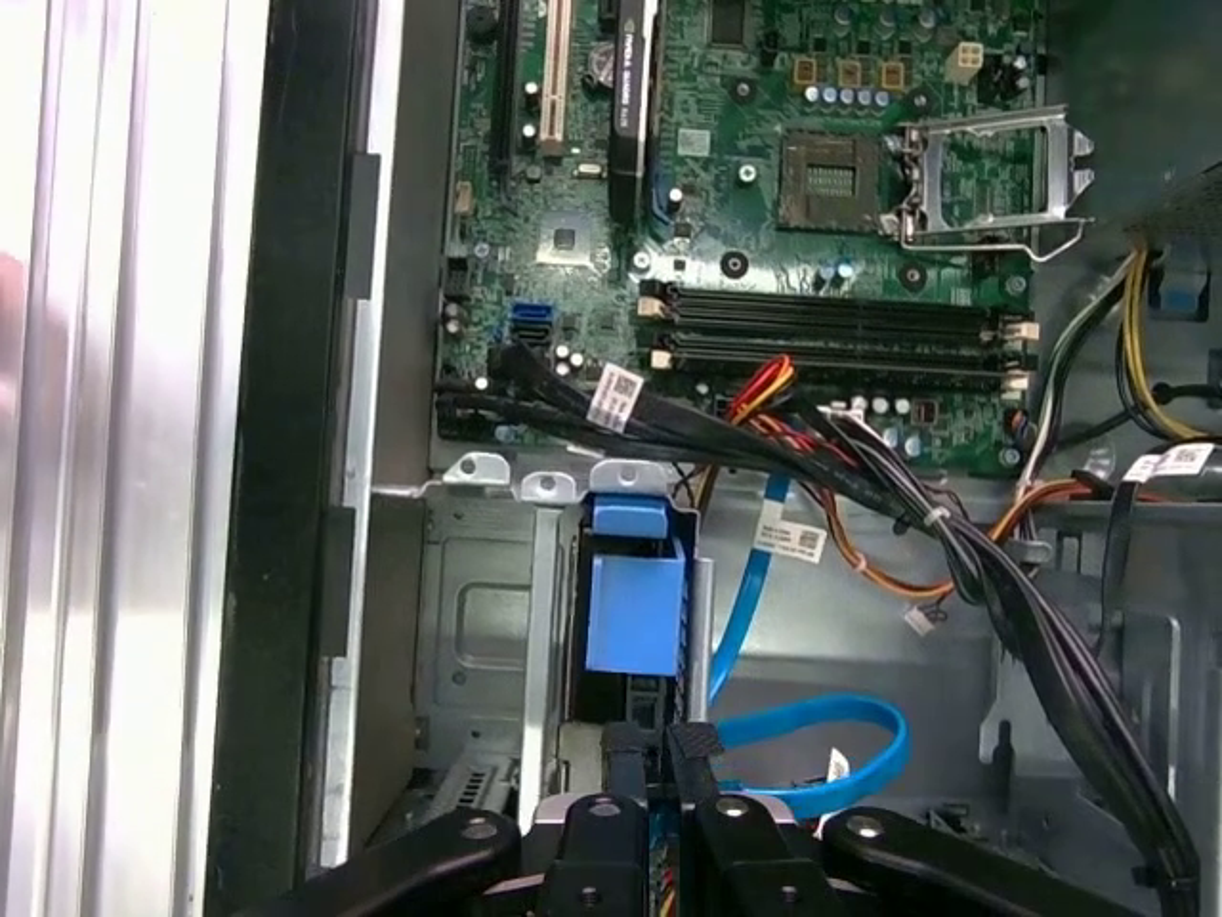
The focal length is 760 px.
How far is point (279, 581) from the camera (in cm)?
15.4
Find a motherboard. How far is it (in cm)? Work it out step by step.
Position in the image: (694, 195)
Opposite edges: (451, 192), (1026, 239)
Size in the image = sqrt((1026 - 451)^2 + (239 - 192)^2) = 577 px
Actual size: about 23.5 cm
Depth = focal length * actual size / size in the image = 760 * 23.5 / 577 = 31.0 cm
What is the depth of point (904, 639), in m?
0.327
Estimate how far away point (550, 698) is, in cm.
17.5
